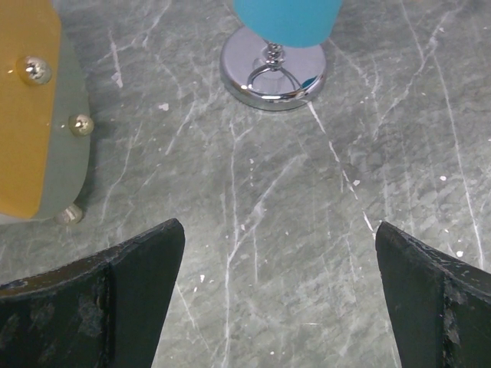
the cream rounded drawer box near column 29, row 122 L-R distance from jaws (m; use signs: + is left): 0.204
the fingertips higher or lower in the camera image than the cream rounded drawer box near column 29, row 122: lower
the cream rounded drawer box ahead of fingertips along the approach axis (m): 0.121
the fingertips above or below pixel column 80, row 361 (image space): above
